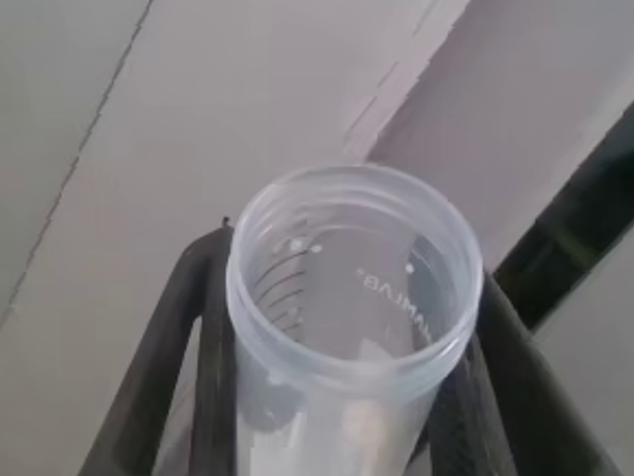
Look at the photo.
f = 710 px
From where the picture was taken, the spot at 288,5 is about 33 inches away.
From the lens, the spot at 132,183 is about 39 inches away.
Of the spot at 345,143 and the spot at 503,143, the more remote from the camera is the spot at 503,143.
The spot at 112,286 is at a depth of 40 inches.
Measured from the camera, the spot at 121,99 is 39 inches away.
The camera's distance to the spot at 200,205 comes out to 36 inches.
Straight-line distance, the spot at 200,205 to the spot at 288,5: 10 inches.
